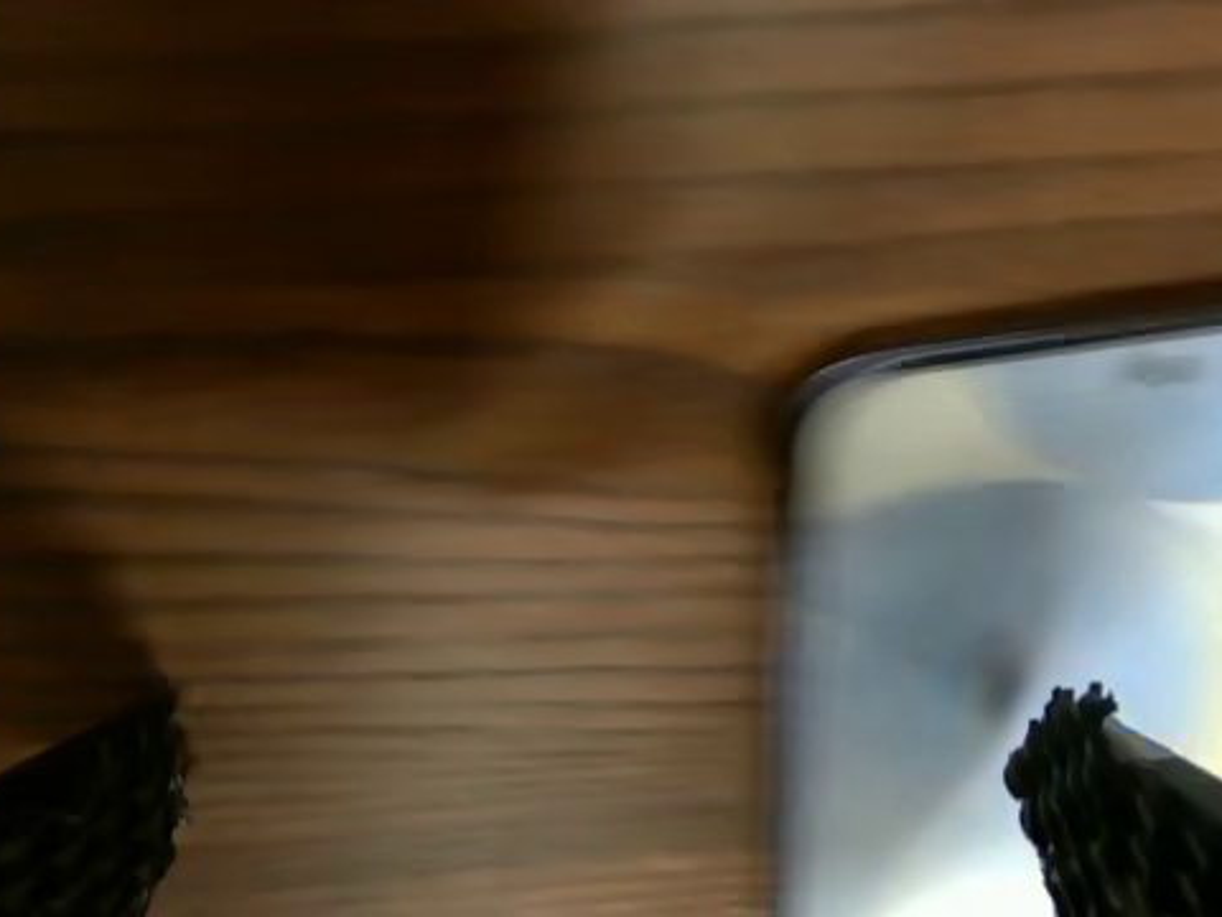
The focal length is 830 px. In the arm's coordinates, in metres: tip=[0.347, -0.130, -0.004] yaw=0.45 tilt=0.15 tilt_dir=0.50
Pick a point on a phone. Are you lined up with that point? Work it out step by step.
Phone: pixel (1088, 497)
Where the gripper would land: (558, 692)
Error right in the image ≈ 0.063 m
Error up in the image ≈ 0.026 m
Image right, in the arm's axes = (cos(yaw), sin(yaw)) = (cos(0.45), sin(0.45)) = (0.900, 0.435)
Image up, in the arm's axes = (-sin(yaw), cos(yaw)) = (-0.435, 0.900)
Move = error right · image right + error up · image up = 0.063 · (0.900, 0.435) + 0.026 · (-0.435, 0.900) = (0.045, 0.051) m
New position = tip + move = (0.347, -0.130) + (0.045, 0.051) = (0.392, -0.079) m
Length of the move = √(0.045² + 0.051²) = 0.068 m
Lined up (within 0.02 m)? 0.068 ≥ 0.02, so no
